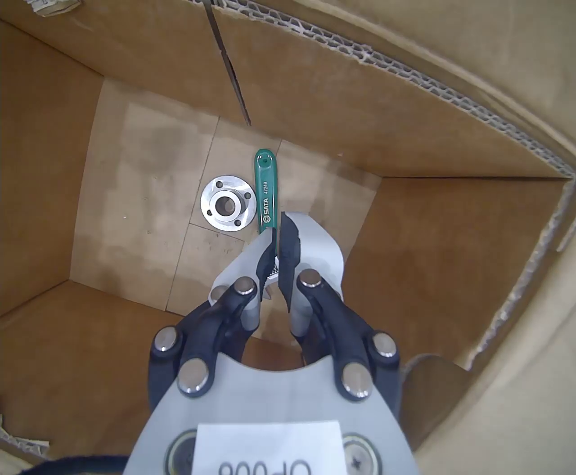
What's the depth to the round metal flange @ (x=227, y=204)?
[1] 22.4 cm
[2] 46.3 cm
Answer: 1
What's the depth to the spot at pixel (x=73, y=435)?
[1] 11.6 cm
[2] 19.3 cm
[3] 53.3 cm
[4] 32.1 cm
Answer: 1
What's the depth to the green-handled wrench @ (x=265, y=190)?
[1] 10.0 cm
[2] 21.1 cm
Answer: 2
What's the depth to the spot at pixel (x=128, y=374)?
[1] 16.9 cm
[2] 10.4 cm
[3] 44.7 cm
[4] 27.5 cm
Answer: 1
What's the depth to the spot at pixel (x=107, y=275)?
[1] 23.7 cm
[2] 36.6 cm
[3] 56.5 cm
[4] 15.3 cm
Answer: 1
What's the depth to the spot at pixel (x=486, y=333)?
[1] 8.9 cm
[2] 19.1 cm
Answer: 1
